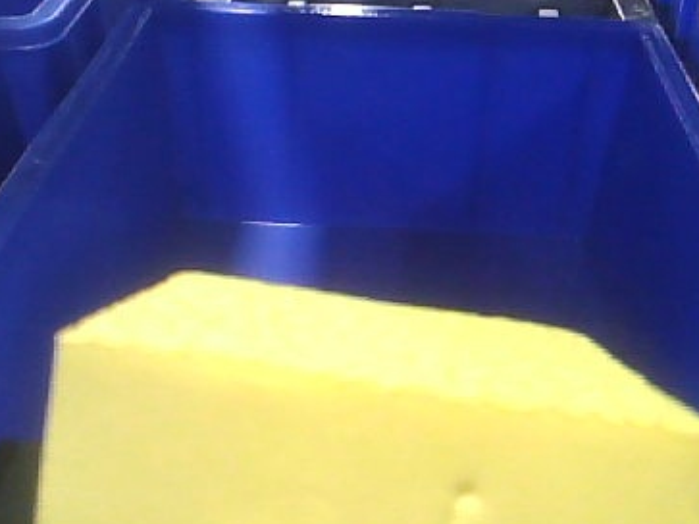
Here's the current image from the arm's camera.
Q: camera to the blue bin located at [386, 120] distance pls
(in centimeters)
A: Roughly 68.0 cm.
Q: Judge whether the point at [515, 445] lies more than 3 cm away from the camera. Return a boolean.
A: true
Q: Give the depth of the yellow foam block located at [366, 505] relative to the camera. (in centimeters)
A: Roughly 7.6 cm.
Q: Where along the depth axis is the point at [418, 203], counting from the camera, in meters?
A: It's roughly 0.712 m from the lens.
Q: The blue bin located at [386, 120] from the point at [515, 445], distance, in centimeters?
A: 61.6 cm or so.
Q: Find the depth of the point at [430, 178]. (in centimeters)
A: I'd say 70.1 cm.
